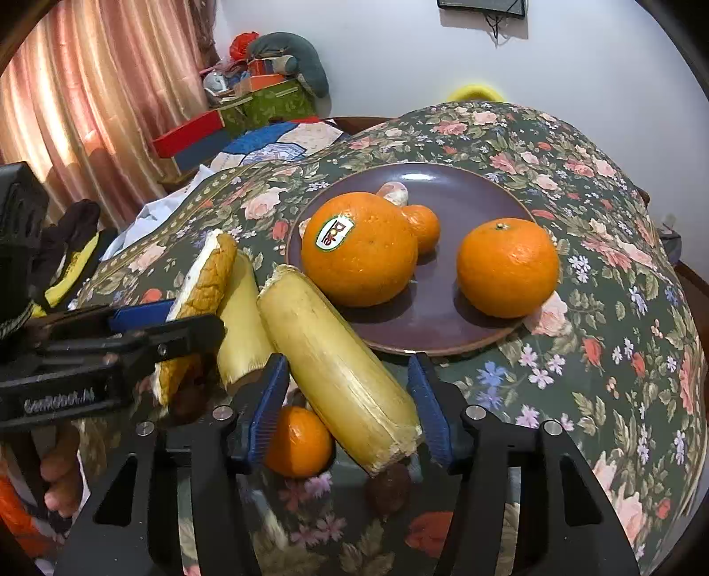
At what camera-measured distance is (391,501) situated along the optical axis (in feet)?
0.31

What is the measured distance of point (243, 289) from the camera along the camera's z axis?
16.2 cm

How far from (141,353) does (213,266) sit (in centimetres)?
6.8

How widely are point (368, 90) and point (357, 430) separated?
65.21 inches

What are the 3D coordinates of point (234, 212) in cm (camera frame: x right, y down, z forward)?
(-11.8, -8.6, 26.4)

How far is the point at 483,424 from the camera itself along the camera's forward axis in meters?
0.07

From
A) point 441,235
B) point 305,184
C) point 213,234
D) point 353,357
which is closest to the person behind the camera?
point 353,357

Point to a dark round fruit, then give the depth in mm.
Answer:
(388, 488), 100 mm

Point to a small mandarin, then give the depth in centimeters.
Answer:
(297,439), 10.1 centimeters

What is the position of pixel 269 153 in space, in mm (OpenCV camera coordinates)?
(-262, -478, 819)

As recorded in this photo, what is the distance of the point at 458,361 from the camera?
5.44 inches

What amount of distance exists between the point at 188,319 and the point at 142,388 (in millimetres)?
89

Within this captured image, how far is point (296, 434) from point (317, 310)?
0.06 metres

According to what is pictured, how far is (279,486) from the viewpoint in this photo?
4.05 inches

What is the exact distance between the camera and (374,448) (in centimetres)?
9.4

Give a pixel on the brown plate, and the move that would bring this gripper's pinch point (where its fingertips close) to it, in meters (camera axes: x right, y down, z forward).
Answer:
(465, 195), offset (0.105, -0.124, 0.087)

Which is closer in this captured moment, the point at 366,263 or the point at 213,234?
the point at 366,263

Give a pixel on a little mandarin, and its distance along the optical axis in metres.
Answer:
(423, 226), 0.174 metres

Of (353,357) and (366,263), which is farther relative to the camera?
(366,263)

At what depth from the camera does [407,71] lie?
40.90 inches

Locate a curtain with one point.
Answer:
[89, 89]

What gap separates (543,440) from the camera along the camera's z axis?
0.06m
